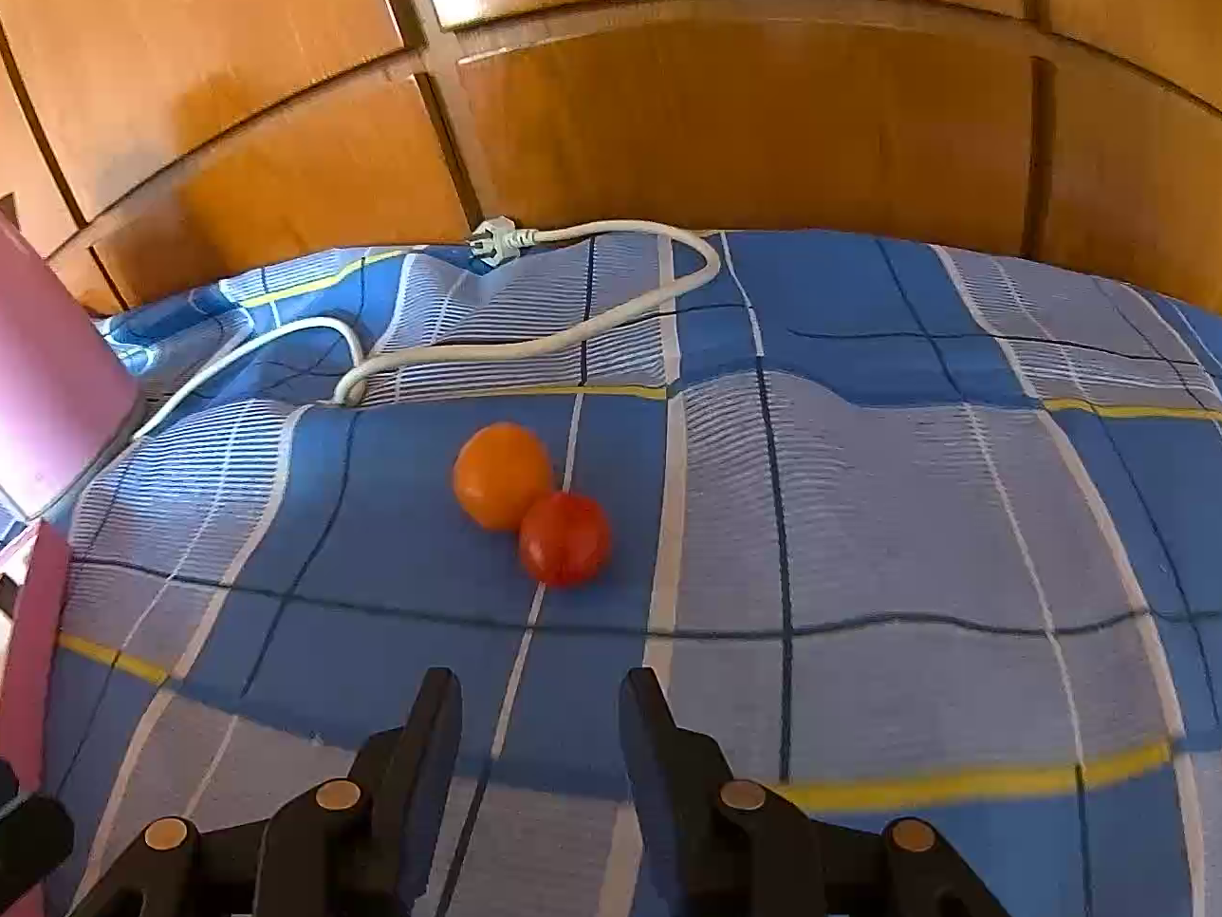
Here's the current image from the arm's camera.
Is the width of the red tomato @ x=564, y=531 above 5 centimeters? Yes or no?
No
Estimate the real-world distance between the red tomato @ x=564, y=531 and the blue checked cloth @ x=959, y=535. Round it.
Just about 13 centimeters.
